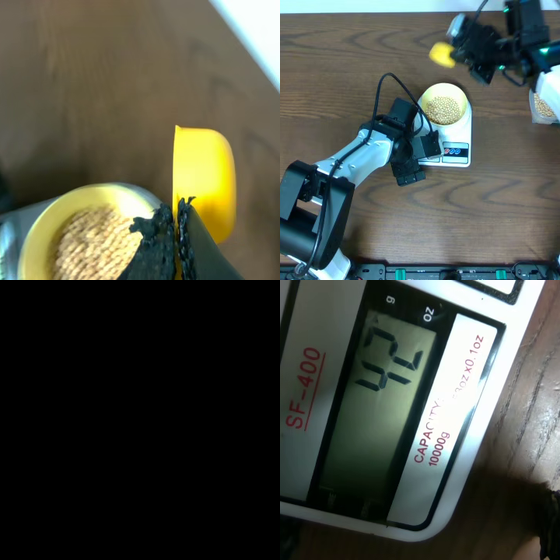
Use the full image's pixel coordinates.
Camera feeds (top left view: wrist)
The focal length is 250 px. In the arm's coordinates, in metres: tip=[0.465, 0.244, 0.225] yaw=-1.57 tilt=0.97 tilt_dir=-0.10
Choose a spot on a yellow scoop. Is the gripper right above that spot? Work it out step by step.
Yellow scoop: pixel (205, 179)
Spot straight below the gripper: (140, 268)
Offset right in the picture ≈ 0.017 m
Offset up in the picture ≈ 0.023 m
Picture right, in the arm's axes = (cos(yaw), sin(yaw)) = (cos(-1.57), sin(-1.57)) = (0.001, -1.000)
Picture up, in the arm's axes = (-sin(yaw), cos(yaw)) = (1.000, 0.001)
Move = offset right * picture right + offset up * picture up = 0.017 * (0.001, -1.000) + 0.023 * (1.000, 0.001) = (0.023, -0.017) m
Target = tip + move = (0.465, 0.244) + (0.023, -0.017) = (0.488, 0.227) m
Length of the move = sqrt(0.023^2 + (-0.017)^2) = 0.029 m
Lined up (within 0.02 m)? 0.029 >= 0.02, so no
